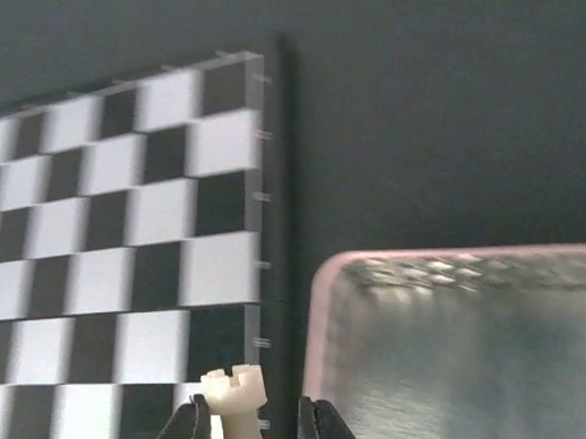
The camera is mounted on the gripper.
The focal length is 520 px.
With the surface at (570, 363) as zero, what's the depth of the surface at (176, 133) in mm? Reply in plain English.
Seen from the camera, the surface at (176, 133) lies further off than the surface at (570, 363) by about 73 mm.
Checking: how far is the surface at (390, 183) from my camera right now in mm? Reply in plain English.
Measured from the camera, the surface at (390, 183) is 232 mm away.
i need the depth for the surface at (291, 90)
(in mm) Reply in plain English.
From the viewpoint of this photo, the surface at (291, 90) is 262 mm away.
